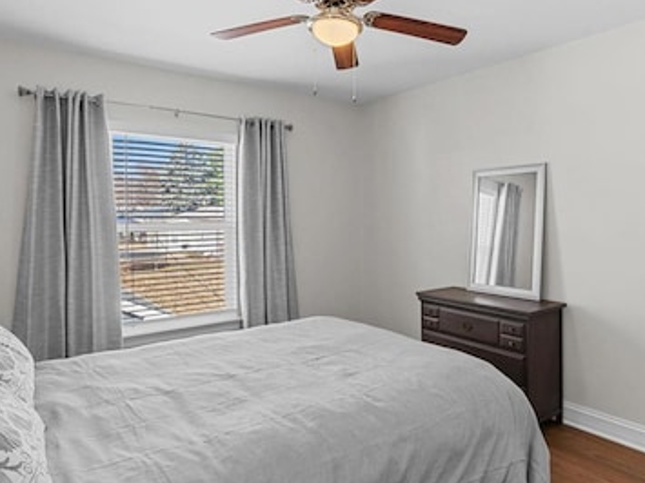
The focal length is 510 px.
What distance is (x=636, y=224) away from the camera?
2691 millimetres

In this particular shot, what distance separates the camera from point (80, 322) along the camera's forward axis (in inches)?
138

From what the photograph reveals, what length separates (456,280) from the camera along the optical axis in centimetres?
390

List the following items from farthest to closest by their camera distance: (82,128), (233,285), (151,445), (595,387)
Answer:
(233,285) > (82,128) > (595,387) > (151,445)

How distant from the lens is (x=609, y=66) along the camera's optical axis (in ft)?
9.09

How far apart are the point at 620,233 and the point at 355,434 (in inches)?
80.7

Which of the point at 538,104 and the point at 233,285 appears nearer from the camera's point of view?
the point at 538,104

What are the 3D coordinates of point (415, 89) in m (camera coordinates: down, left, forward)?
(-1.28, -0.80, 4.22)

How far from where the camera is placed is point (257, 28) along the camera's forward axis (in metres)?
2.27

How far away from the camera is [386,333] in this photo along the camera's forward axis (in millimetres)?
2818

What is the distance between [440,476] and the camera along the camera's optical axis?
1.81 m

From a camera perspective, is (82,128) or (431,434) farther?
(82,128)

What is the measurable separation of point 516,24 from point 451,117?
1175 millimetres

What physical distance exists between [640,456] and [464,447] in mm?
1511

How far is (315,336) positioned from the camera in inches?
111

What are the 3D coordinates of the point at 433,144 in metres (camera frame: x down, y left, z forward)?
(-0.79, -0.92, 4.05)

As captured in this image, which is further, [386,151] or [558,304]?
[386,151]

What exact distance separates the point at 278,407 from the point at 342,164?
10.3ft

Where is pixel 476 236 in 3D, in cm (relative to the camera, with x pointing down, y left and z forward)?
(-4, -115, 367)

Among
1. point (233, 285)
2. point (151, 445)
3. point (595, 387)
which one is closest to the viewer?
point (151, 445)

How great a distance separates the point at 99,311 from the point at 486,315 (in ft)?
8.14

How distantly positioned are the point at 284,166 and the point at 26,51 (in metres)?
1.82

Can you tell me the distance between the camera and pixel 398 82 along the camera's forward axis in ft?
13.3
